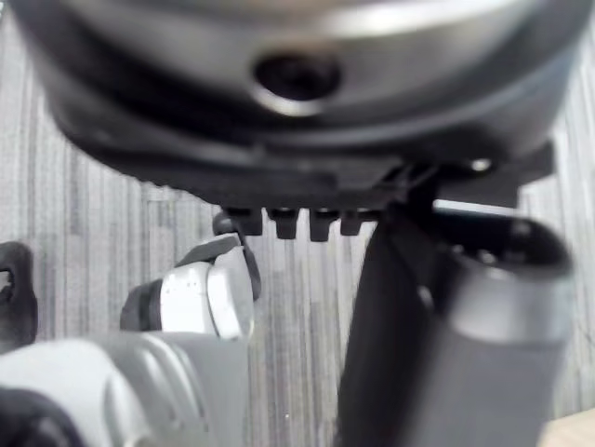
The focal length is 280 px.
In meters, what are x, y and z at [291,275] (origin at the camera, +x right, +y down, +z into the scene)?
(-0.040, 0.073, 0.580)

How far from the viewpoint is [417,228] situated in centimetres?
5.5

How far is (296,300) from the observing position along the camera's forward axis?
58.1cm

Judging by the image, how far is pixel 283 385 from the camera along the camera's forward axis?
1.883 feet

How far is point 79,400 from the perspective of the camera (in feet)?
0.334

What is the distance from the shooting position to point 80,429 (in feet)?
0.323

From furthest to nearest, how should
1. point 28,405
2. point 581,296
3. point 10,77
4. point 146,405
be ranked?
point 581,296
point 10,77
point 146,405
point 28,405

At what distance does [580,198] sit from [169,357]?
1038mm

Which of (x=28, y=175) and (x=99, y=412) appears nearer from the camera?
(x=99, y=412)

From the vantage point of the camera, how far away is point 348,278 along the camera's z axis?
604 mm

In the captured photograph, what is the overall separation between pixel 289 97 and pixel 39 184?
2.167 ft

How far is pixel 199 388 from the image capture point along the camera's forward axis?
0.502 feet

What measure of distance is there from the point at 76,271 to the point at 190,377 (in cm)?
50.5

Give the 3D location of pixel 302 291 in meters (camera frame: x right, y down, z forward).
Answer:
(-0.017, 0.107, 0.583)

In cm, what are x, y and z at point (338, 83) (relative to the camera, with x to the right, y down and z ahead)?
(0.4, -2.3, 4.1)

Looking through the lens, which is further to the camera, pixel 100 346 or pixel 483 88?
pixel 100 346

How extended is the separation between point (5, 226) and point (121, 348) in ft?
1.905

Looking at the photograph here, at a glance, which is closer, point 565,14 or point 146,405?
point 565,14

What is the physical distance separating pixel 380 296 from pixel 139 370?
11.8 cm

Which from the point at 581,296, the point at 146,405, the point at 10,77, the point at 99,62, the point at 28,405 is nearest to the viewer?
the point at 99,62

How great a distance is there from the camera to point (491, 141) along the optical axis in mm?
47

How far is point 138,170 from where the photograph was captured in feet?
0.170

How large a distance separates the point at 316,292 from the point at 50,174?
21.29 inches
